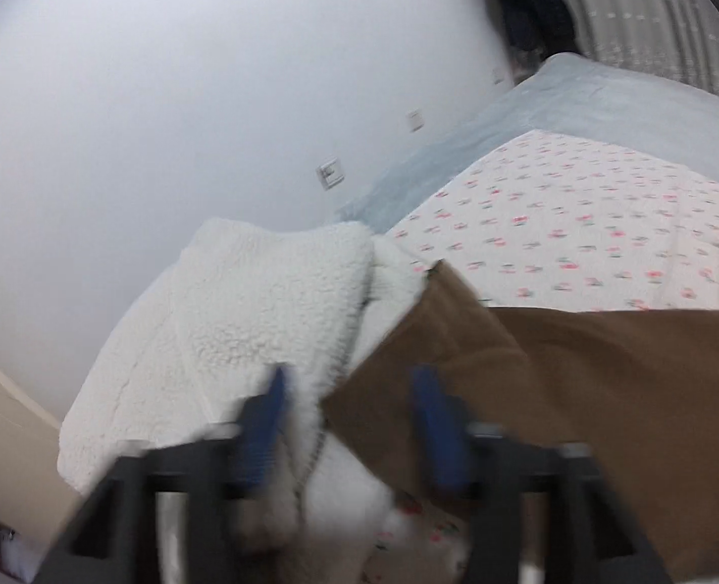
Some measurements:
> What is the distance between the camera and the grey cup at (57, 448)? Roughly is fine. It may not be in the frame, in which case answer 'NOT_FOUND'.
NOT_FOUND
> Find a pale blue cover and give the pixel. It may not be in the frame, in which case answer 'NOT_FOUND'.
(541, 106)
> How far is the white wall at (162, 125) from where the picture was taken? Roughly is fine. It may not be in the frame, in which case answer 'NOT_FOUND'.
67 centimetres from the camera.
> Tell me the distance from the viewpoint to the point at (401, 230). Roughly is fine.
30 centimetres.
